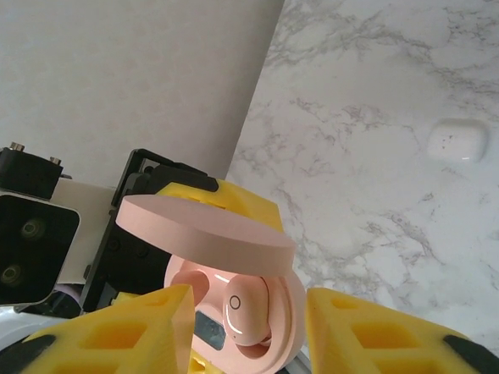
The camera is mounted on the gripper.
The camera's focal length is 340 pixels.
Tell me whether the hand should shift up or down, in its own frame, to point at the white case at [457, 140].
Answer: down
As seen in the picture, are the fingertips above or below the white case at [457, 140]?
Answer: below
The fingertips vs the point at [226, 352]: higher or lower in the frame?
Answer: higher
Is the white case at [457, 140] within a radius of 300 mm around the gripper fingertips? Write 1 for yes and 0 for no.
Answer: 0
